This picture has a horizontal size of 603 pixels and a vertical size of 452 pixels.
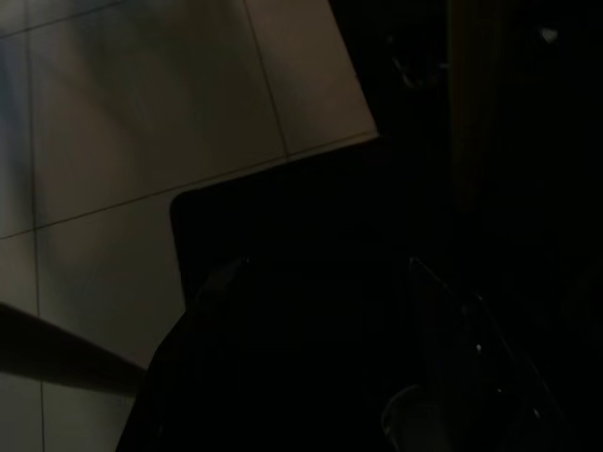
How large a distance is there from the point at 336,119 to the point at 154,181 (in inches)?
16.83

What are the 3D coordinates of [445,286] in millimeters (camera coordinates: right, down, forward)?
(34, 14, 91)

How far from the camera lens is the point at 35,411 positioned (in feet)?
2.550

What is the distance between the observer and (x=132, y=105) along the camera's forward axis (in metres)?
0.937

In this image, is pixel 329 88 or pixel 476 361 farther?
pixel 329 88

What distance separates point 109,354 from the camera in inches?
18.41

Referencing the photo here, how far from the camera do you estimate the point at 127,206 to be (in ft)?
2.834

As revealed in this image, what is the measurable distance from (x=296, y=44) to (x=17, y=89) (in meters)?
0.755

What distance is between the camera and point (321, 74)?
0.881 m

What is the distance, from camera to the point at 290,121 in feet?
2.811

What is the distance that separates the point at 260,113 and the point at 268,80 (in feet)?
0.293

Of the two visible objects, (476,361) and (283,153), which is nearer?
(476,361)

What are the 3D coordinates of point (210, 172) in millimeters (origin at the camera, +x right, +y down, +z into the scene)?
(-201, -117, 849)

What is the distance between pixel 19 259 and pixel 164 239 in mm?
351

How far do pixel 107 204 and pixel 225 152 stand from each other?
291 mm

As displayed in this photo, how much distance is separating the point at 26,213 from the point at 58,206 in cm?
8.3

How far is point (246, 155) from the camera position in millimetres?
848

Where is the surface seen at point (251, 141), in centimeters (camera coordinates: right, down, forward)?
(-11.3, -18.7, 85.7)

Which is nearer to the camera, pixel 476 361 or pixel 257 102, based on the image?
pixel 476 361

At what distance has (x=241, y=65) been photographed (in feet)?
3.035

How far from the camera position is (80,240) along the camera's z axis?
0.859 metres
